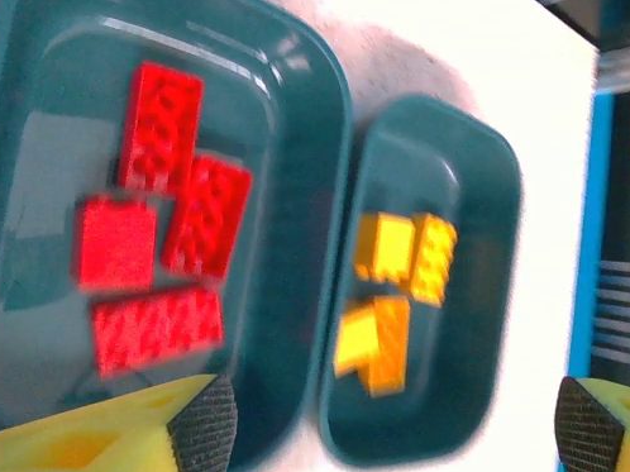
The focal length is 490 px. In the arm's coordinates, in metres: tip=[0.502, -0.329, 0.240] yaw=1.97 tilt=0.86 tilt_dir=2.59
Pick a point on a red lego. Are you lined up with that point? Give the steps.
Red lego: at (165, 95)
Where the gripper would land, going straight down: (122, 288)
Offset right in the image ≈ 0.024 m
Offset up in the image ≈ 0.097 m
Image right, in the arm's axes = (cos(yaw), sin(yaw)) = (cos(1.97), sin(1.97)) = (-0.389, 0.921)
Image up, in the arm's axes = (-sin(yaw), cos(yaw)) = (-0.921, -0.389)
Move = offset right * image right + offset up * image up = 0.024 * (-0.389, 0.921) + 0.097 * (-0.921, -0.389) = (-0.099, -0.016) m
New position = tip + move = (0.502, -0.329) + (-0.099, -0.016) = (0.403, -0.345) m
Length of the move = sqrt((-0.099)^2 + (-0.016)^2) = 0.100 m
Lined up (within 0.02 m)? 0.100 >= 0.02, so no
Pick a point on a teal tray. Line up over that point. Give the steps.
Teal tray: at (91, 6)
Where the gripper would land, going straight down: (122, 288)
Offset right in the image ≈ -0.007 m
Offset up in the image ≈ 0.140 m
Image right, in the arm's axes = (cos(yaw), sin(yaw)) = (cos(1.97), sin(1.97)) = (-0.389, 0.921)
Image up, in the arm's axes = (-sin(yaw), cos(yaw)) = (-0.921, -0.389)
Move = offset right * image right + offset up * image up = -0.007 * (-0.389, 0.921) + 0.140 * (-0.921, -0.389) = (-0.126, -0.061) m
New position = tip + move = (0.502, -0.329) + (-0.126, -0.061) = (0.376, -0.390) m
Length of the move = sqrt((-0.126)^2 + (-0.061)^2) = 0.140 m
Lined up before the move (within 0.02 m)? 0.140 >= 0.02, so no
